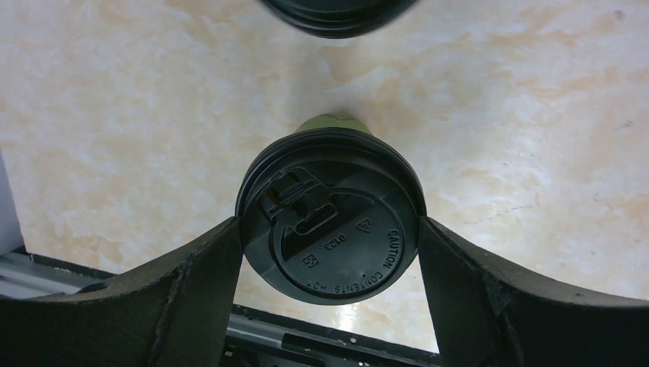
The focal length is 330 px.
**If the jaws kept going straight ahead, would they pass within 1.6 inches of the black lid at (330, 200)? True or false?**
True

